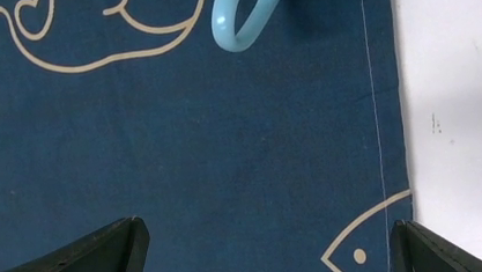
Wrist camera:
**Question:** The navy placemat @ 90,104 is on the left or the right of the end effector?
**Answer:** left

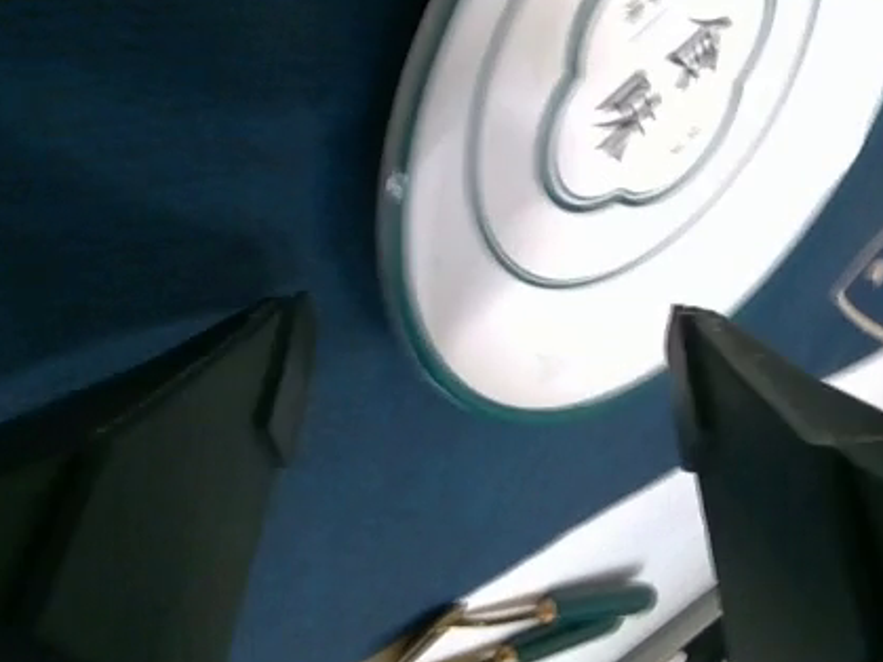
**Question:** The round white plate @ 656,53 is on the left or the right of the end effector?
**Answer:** right

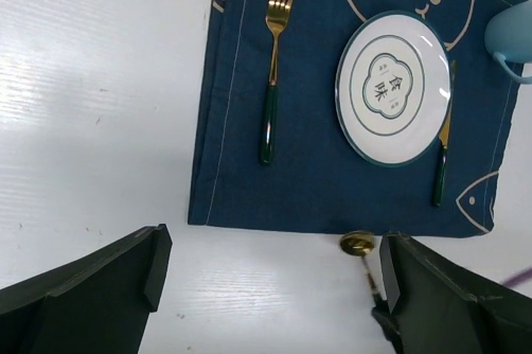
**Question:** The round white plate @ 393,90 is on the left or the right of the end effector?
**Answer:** right

